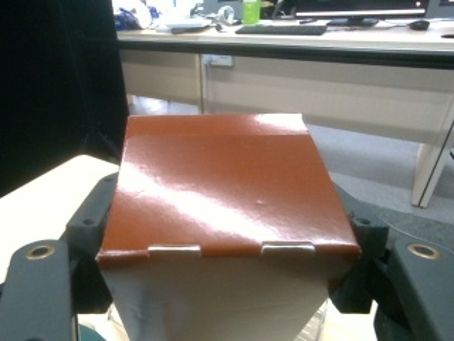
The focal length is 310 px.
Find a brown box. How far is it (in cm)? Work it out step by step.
Location: (229, 249)
Edge pixels: (107, 227), (351, 227)
Span in the image = 351 - 107 = 244 px
True span ~ 5.1 cm
Distance from the camera = focal length * true span / span in the image = 310 * 5.1 / 244 = 6.5 cm
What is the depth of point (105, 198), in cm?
8.5
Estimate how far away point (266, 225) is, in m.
0.065
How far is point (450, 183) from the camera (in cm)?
160.1
